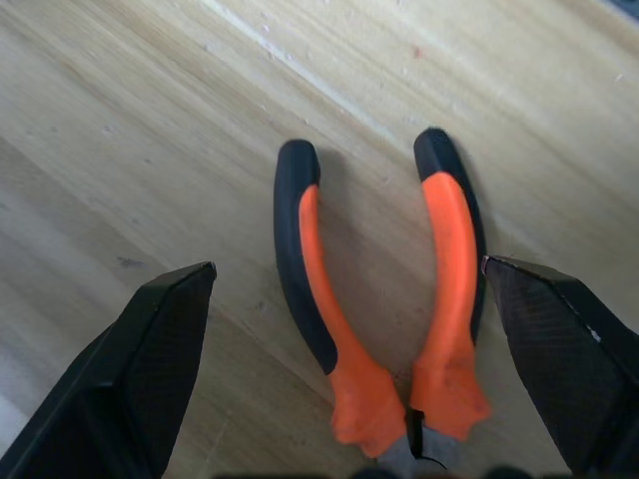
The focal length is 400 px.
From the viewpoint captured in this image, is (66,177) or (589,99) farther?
(589,99)

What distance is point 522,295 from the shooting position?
85 millimetres

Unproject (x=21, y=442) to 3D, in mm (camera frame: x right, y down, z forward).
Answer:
(-41, 28, 54)

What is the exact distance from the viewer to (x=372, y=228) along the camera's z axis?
0.138 meters

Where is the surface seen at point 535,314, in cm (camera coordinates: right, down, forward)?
(4.5, 1.5, 8.0)

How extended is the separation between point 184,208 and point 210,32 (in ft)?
0.226

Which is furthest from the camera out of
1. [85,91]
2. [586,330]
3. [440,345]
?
[85,91]

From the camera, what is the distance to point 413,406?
113 mm

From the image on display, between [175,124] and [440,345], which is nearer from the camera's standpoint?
[440,345]

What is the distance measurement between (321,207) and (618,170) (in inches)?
4.66

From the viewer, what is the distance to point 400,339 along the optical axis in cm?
12.9

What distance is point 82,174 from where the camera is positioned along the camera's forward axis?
0.131 meters

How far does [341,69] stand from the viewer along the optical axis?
0.494ft

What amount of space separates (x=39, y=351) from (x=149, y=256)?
0.042 m

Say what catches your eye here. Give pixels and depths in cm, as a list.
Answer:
- orange-and-black pliers (452,289): 12.0 cm

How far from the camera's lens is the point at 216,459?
117 millimetres

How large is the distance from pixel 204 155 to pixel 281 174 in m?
0.033

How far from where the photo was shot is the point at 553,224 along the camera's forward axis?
5.75 inches
